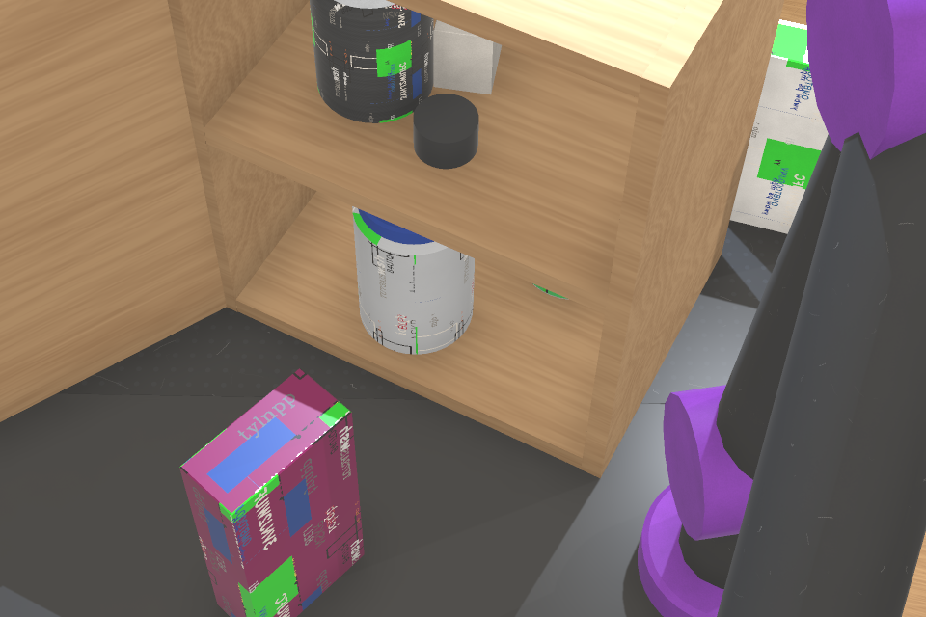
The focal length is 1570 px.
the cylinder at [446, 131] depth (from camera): 95.4 cm
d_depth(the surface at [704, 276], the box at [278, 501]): 26.3 cm
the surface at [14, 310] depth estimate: 101.6 cm
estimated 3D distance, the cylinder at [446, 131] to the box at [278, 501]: 24.6 cm
